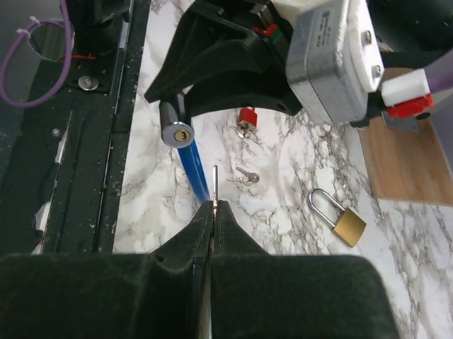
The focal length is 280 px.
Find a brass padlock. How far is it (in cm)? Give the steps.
Position in the image: (348, 227)
Opposite edges: (312, 190), (359, 237)
Apparent span = sqrt((359 - 312)^2 + (237 - 190)^2) = 66 px
True span: about 11.3 cm
Distance from the camera = focal length * true span / apparent span = 280 * 11.3 / 66 = 47.9 cm
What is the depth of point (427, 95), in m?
0.124
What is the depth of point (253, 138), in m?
0.517
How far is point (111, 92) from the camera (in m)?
0.471
